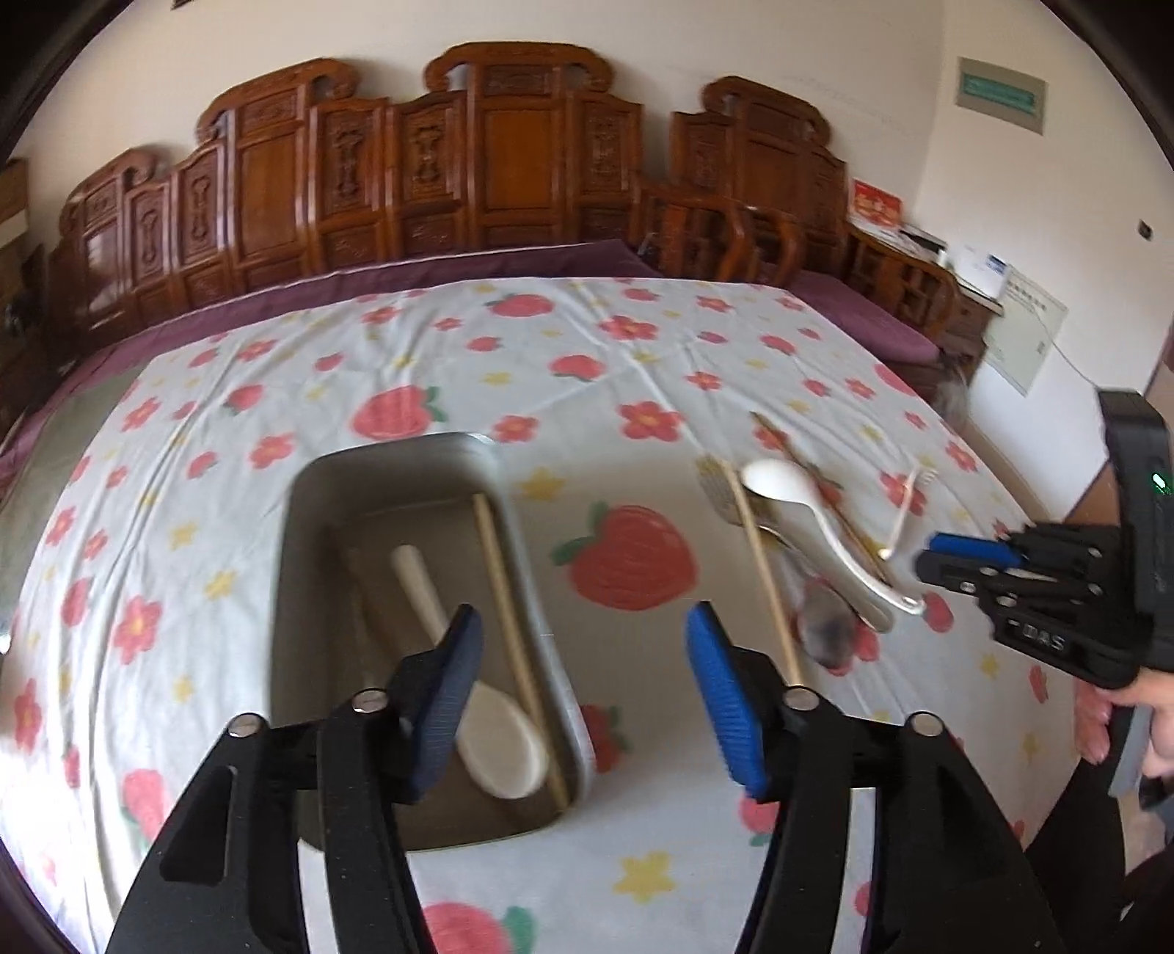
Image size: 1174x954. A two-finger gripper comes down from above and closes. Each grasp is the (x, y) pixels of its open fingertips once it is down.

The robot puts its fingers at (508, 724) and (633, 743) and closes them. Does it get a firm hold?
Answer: Yes

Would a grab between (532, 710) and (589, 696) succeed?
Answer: Yes

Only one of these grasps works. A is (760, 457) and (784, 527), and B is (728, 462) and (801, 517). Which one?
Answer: A

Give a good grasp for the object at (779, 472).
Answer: [[769, 455], [792, 536]]

